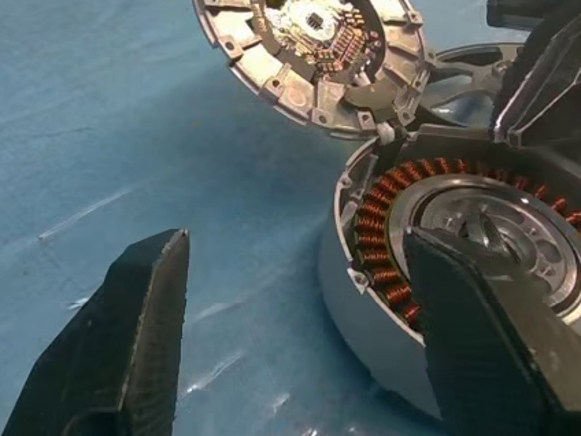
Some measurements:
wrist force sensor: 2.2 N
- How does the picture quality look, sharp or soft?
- The image is a little soft and grainy, but the main parts are still easy to make out.
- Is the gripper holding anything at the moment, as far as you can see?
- Nothing is visibly gripped between the fingers, though one finger overlaps the round grey housing in view.
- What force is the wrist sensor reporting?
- 2.2 N
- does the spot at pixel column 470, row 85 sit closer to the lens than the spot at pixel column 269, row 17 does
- No.
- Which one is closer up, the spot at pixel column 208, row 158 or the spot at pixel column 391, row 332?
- The spot at pixel column 391, row 332.
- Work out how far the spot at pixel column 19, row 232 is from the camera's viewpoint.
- 16.5 cm.
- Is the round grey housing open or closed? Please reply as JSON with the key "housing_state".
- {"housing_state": "open"}
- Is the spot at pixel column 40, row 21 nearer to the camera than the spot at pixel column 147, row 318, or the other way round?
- The spot at pixel column 147, row 318.
